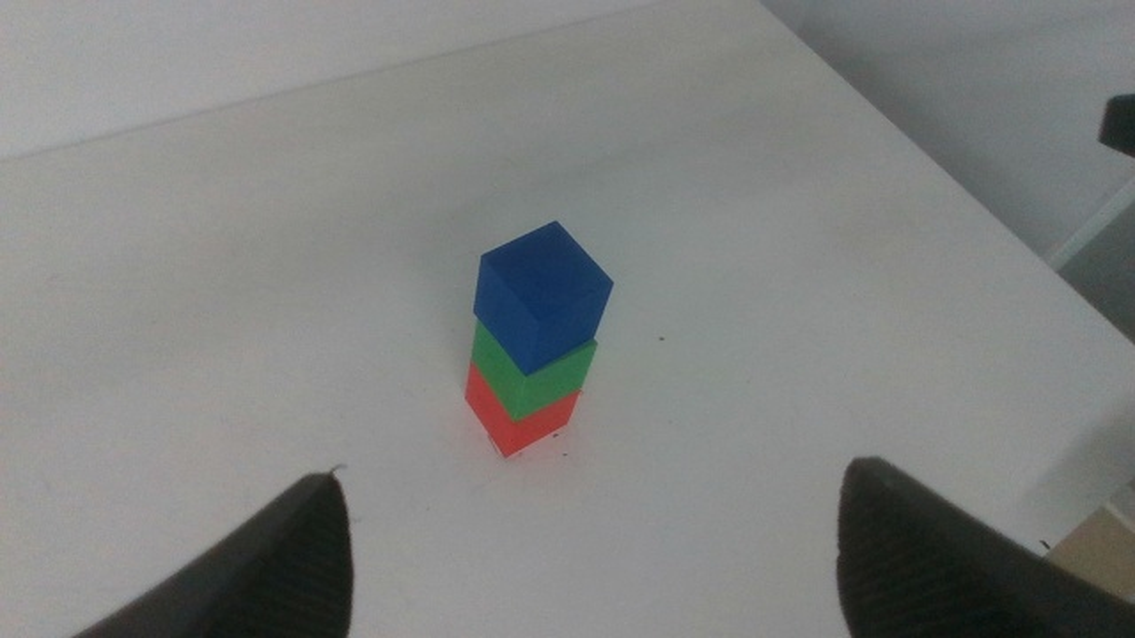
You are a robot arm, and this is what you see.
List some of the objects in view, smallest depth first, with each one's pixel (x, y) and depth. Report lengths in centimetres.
- black object: [1118, 126], 35.0 cm
- blue cube: [540, 293], 40.0 cm
- green cube: [522, 396], 44.8 cm
- cardboard box: [1100, 552], 55.0 cm

